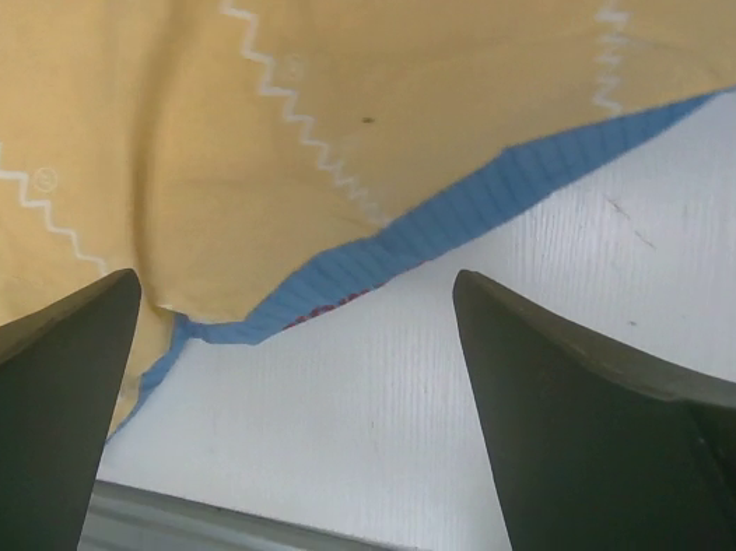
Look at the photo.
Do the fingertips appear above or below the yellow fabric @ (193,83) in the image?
The fingertips appear below the yellow fabric @ (193,83) in the image.
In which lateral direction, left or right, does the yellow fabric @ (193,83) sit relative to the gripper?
Left, as far as I can tell.
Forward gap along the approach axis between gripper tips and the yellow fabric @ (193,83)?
Approx. 10.8 cm.
